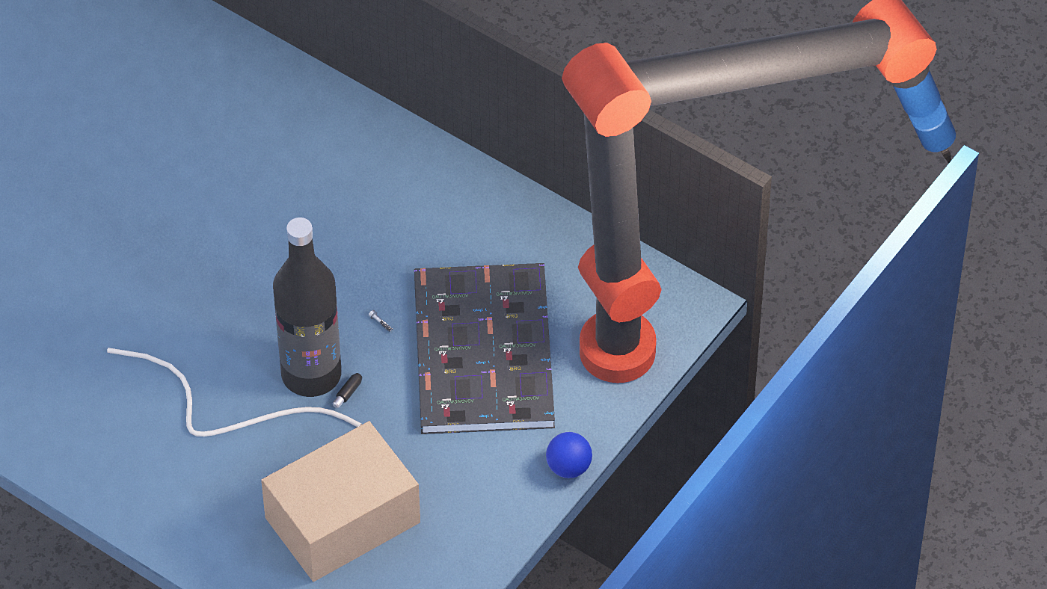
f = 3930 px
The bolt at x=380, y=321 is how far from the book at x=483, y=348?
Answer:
0.14 meters
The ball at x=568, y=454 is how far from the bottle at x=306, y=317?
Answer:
0.36 meters
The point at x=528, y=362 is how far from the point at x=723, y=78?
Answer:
0.53 meters
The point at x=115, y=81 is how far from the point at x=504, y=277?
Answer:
0.62 meters
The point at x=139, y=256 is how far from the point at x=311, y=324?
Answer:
0.36 meters
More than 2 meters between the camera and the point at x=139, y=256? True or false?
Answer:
true
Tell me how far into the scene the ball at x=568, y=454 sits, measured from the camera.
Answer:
4.79 meters
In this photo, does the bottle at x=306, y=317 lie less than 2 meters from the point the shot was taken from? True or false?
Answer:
false
